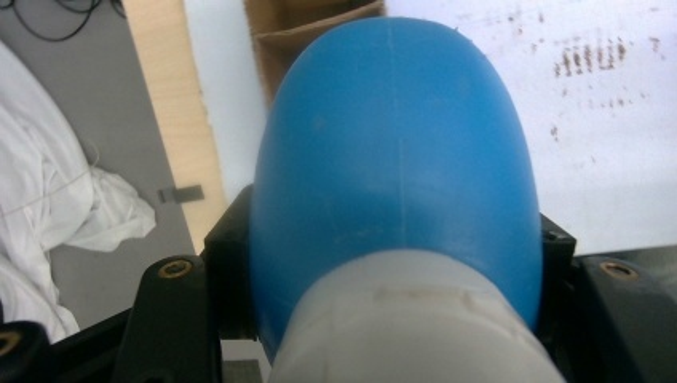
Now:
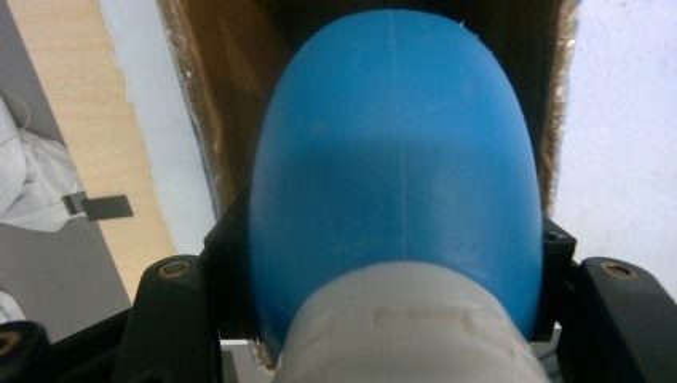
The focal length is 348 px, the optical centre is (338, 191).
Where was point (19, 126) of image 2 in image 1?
[90, 164]
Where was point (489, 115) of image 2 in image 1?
moved
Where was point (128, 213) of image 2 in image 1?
[201, 197]
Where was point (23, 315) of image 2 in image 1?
[78, 328]
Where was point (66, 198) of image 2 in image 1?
[159, 192]
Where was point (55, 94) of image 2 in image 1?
[163, 123]
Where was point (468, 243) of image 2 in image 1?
moved
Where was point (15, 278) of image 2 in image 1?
[75, 294]
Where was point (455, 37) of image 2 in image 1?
moved
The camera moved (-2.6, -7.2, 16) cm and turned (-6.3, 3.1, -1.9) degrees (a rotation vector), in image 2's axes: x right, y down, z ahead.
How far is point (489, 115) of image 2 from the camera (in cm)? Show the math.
Same point in image 1: it moved, so can't triangulate
Depth by eye ≈ 7.0 cm
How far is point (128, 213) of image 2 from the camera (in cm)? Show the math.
Same point in image 1: (201, 197)
Lens distortion: small
With the camera's turn undone = (201, 197) rotated by (6.3, -3.1, 1.9) degrees = (179, 153)
Shift in y = 153 − 213 = -60 px
Pixels from centre = 153 − 191 = -38 px
Depth = (focal length × move down − pixels from centre × move ahead) ÷ shift = (348 × (-7.2) − (-38) × 16) ÷ (-60) = (-2505.6 − (-608)) ÷ (-60) = -1897.6 ÷ (-60) = 31.6 cm
